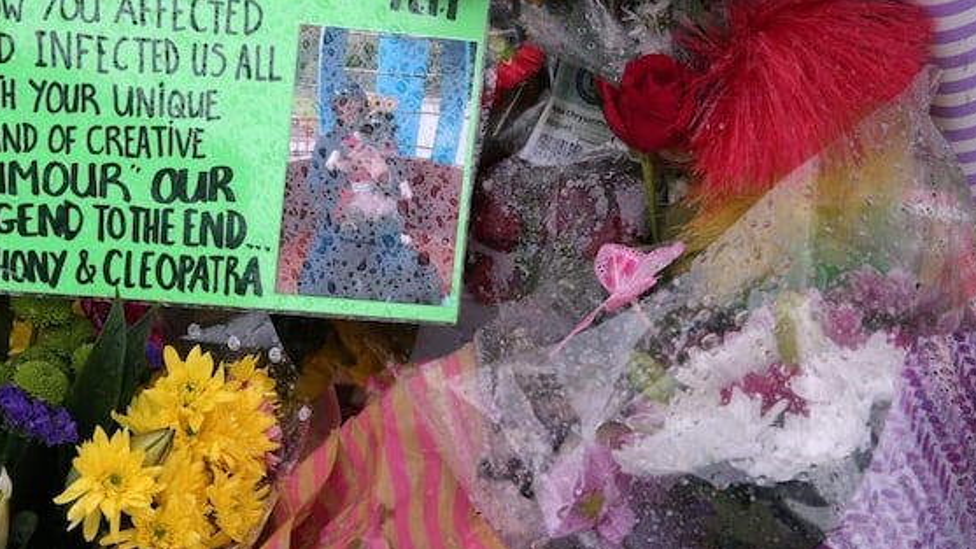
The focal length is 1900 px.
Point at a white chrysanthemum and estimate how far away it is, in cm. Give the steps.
Location: (759, 428)
Endpoints: (615, 456), (903, 362)
Size in the image = sqrt((903 - 615)^2 + (456 - 362)^2) = 303 px
Actual size ≈ 15.0 cm
Distance = focal length * actual size / size in the image = 1900 * 15.0 / 303 = 94.1 cm
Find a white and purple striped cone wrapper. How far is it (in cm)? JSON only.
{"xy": [961, 16], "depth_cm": 107.9}
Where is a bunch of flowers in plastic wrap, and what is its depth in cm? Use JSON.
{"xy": [41, 479], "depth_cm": 105.1}
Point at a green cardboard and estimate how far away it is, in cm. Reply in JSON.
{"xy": [193, 113], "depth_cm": 109.8}
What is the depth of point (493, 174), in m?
1.15
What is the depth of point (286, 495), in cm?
106.7
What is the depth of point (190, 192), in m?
1.10
